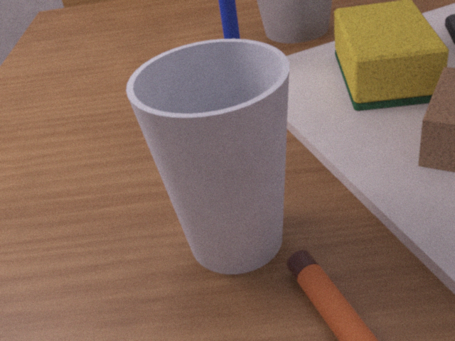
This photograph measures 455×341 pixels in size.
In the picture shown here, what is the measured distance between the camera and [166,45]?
1.770 feet

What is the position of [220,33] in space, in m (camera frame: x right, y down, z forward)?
(-0.008, -0.139, 0.544)

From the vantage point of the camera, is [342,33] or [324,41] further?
[324,41]

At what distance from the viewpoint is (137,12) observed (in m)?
0.63

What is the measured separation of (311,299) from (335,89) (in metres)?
0.20

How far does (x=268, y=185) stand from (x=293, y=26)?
0.28 meters

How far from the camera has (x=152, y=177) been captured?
36.3 centimetres

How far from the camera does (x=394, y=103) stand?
14.71 inches

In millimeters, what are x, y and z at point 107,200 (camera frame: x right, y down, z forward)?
(-78, 20, 350)

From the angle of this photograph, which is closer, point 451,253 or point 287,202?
point 451,253

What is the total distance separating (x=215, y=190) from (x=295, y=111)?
16.8 centimetres

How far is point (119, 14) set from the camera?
2.069 ft

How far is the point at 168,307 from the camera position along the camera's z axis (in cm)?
27.2

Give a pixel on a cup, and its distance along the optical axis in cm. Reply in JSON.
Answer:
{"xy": [220, 148], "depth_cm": 22.4}

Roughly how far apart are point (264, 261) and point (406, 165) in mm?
110

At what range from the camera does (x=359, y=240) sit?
0.29 m

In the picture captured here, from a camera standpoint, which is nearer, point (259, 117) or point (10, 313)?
point (259, 117)

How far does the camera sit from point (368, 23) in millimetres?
397
